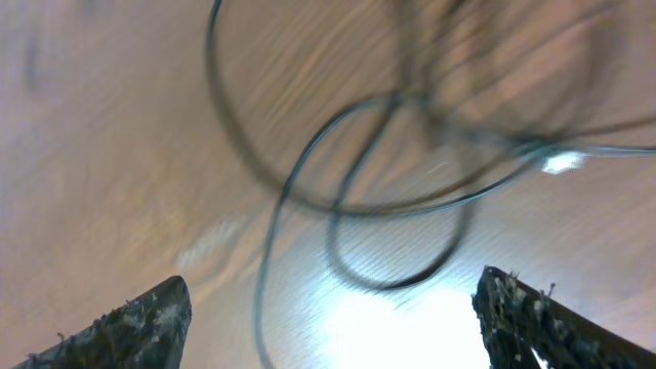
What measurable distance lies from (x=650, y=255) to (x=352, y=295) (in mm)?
228

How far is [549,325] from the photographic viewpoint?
64 millimetres

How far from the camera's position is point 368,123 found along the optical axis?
26.2 centimetres

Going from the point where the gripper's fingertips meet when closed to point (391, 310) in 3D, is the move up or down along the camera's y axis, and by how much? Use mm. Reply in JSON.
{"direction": "down", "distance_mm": 75}

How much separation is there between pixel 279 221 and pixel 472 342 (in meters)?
0.195

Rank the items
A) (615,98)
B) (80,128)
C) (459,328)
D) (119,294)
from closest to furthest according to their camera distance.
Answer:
(615,98)
(459,328)
(80,128)
(119,294)

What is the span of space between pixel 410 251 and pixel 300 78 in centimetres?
16.7

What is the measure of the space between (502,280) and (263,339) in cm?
28.1

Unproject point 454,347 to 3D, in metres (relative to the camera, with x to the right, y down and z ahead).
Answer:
(0.112, 0.142, 0.285)

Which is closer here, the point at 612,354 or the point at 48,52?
the point at 612,354

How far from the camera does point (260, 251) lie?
29.7 cm

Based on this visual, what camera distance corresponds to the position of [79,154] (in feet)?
1.012

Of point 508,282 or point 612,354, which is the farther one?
point 508,282

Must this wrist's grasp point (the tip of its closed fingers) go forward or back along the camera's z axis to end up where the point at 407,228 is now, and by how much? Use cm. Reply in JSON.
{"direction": "forward", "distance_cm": 17.8}

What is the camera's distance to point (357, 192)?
0.273m

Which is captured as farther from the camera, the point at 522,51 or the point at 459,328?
the point at 459,328

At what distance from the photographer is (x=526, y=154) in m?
0.248

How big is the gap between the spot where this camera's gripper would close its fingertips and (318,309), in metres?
0.218

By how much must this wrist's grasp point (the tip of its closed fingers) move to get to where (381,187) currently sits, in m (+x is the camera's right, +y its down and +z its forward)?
(0.046, -0.032, 0.175)

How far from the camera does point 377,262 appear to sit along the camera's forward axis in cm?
28.2

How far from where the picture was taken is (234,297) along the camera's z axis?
0.310 m

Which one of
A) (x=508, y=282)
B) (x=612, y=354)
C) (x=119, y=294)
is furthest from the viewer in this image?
(x=119, y=294)

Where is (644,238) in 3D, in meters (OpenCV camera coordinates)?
(0.237, 0.041, 0.245)

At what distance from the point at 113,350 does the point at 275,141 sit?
222 millimetres

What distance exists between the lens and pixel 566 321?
6.3 centimetres

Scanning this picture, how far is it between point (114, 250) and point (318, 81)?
0.255 metres

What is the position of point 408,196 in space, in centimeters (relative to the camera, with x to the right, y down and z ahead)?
(6.7, 1.1, 26.8)
